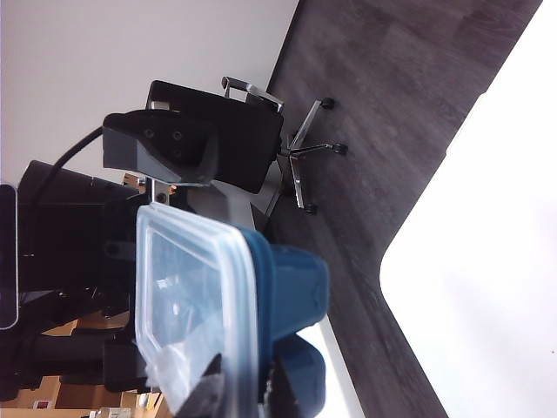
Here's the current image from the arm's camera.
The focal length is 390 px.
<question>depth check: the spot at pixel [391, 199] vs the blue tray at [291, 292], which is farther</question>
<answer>spot at pixel [391, 199]</answer>
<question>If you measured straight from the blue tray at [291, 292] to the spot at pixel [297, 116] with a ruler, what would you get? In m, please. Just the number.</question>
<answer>2.766</answer>
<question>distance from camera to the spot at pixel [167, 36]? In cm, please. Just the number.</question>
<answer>291.9</answer>
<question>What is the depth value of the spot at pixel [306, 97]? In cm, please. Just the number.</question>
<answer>270.3</answer>
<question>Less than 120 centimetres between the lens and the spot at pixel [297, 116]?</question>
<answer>No</answer>
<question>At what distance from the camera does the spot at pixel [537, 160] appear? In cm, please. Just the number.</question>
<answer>37.0</answer>
